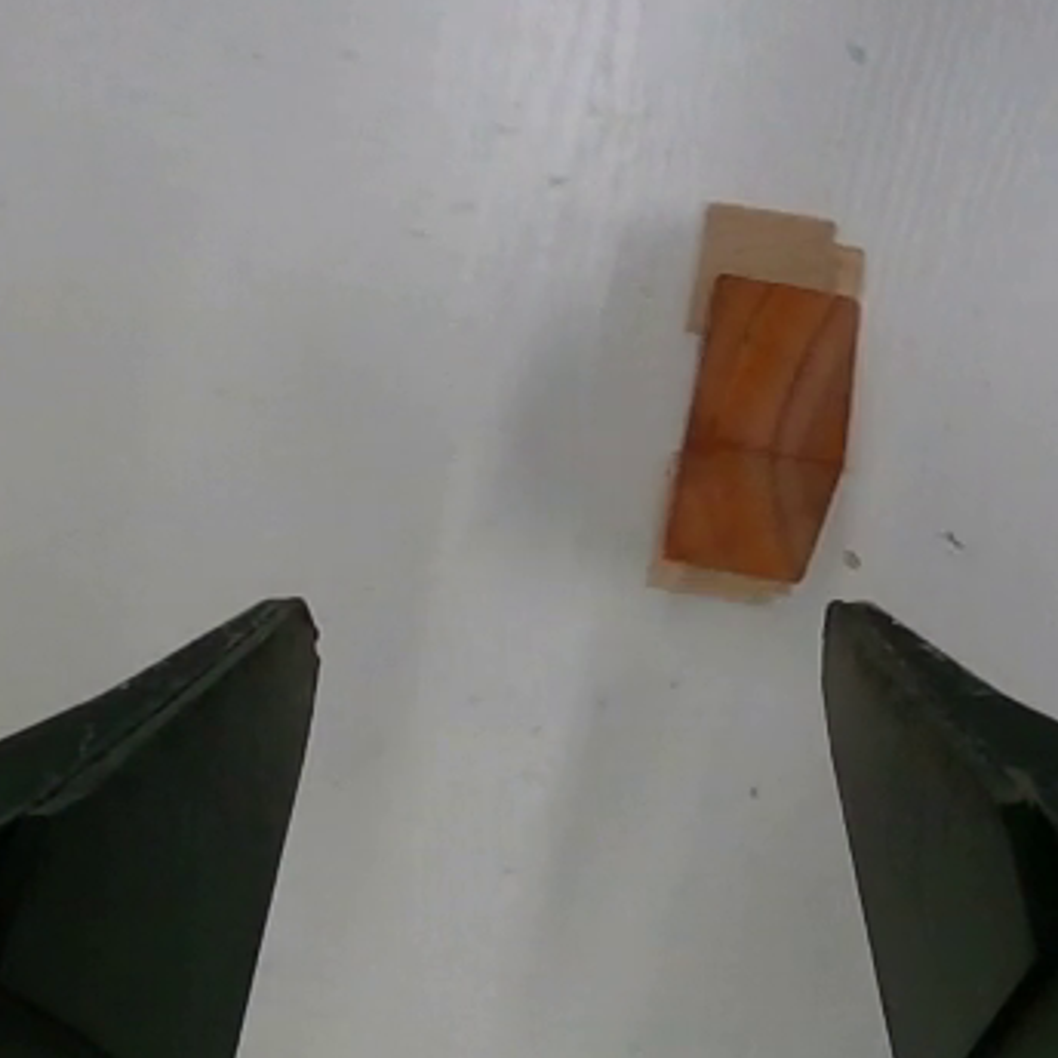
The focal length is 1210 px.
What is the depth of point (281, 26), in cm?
31.5
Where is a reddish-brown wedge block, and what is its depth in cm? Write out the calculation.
Pixel: (758, 478)
Edge pixels: (738, 573), (795, 286)
Span in the image = √((795 - 738)² + (573 - 286)²) = 293 px
Real span ≈ 5.9 cm
Distance = focal length × real span / span in the image = 1210 × 5.9 / 293 = 24.4 cm
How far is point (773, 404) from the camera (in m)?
0.241
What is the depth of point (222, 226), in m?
0.325
